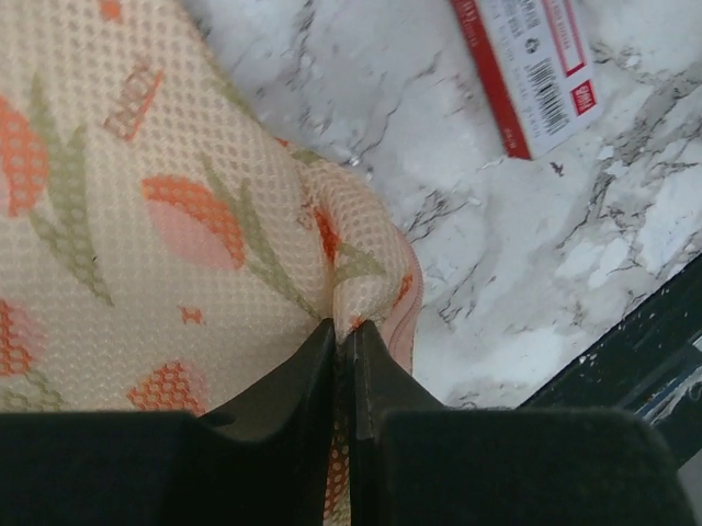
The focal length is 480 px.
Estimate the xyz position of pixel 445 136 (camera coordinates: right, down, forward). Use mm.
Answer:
(35, -47, 177)

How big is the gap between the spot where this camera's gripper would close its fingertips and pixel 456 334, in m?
0.073

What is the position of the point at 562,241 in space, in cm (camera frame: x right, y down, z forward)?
(9.4, -1.0, 20.7)

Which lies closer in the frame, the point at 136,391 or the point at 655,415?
the point at 136,391

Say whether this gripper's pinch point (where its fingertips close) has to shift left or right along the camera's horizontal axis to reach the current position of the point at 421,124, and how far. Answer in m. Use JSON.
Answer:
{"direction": "right", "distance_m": 0.028}

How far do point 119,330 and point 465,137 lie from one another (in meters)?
0.134

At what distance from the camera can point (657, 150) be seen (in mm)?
209

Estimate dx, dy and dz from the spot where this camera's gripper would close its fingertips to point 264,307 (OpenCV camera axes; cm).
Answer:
(-2.3, -0.8, -1.2)

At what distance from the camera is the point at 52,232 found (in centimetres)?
11.4

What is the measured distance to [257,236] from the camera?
0.434 feet

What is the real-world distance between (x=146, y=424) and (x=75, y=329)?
4.09 inches

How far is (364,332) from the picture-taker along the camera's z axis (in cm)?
12.5

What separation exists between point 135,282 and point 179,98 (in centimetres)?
4.8

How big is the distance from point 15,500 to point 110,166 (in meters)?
0.102

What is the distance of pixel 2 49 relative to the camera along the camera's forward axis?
107 millimetres

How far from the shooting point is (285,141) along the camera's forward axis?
0.511ft

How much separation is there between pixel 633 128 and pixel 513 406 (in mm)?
138

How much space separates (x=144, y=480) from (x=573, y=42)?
185mm

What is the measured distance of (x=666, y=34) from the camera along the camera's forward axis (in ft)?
0.635

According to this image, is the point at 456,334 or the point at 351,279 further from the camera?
the point at 456,334

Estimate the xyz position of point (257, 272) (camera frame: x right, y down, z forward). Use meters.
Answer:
(-0.026, 0.003, 0.135)

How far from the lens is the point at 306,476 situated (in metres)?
0.071

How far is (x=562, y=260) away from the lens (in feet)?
0.690

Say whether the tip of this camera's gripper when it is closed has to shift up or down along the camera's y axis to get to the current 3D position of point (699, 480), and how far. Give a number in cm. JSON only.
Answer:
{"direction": "down", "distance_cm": 11.8}

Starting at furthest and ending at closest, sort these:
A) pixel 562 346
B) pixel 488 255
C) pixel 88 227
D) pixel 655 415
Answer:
pixel 655 415 > pixel 562 346 > pixel 488 255 > pixel 88 227

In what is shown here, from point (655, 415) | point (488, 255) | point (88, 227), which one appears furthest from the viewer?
point (655, 415)
